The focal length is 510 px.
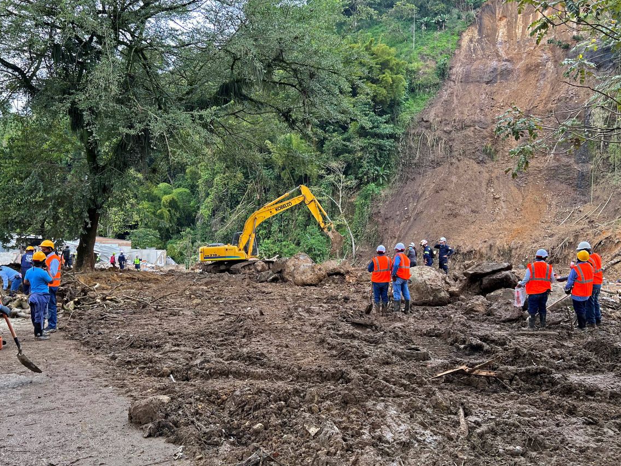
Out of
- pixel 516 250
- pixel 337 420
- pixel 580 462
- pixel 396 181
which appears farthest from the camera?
pixel 396 181

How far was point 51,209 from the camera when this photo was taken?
16195 millimetres

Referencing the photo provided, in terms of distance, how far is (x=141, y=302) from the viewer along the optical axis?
525 inches

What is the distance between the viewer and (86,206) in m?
16.8

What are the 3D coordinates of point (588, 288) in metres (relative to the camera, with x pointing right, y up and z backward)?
(4.86, -0.96, -8.96)

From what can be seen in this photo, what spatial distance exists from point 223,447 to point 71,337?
20.7ft

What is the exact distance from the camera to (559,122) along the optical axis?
6548mm

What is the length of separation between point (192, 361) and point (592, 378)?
5.22 meters

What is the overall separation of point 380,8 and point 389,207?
61.6ft

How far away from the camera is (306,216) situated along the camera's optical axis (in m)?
30.0

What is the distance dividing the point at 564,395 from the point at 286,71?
13.7m

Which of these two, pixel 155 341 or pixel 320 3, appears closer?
pixel 155 341

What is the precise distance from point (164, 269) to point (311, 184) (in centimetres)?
1012

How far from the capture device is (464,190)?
26258mm

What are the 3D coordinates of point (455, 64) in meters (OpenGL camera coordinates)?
(9.14, 10.62, -32.18)

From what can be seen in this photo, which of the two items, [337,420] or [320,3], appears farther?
[320,3]

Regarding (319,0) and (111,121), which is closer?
(111,121)

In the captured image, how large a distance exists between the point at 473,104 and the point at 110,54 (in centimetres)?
2196

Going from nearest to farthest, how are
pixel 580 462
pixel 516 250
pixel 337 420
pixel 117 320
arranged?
pixel 580 462, pixel 337 420, pixel 117 320, pixel 516 250

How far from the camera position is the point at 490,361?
21.9 feet

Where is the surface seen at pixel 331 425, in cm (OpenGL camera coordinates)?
(20, -176, -465)

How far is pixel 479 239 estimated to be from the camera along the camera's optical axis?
2343 cm

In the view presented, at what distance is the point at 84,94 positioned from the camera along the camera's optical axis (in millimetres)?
13942
